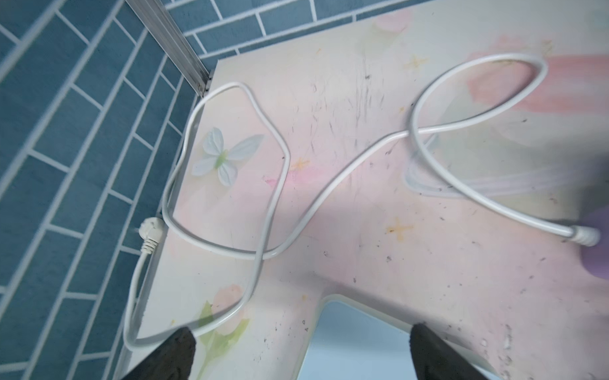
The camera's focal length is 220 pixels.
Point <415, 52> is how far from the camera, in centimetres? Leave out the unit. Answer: 31.3
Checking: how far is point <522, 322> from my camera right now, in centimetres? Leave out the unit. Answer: 16.5
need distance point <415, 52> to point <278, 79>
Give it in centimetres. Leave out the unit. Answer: 20.0
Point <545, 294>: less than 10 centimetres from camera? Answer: no
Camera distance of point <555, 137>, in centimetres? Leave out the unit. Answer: 21.7
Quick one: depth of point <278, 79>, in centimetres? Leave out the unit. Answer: 36.6
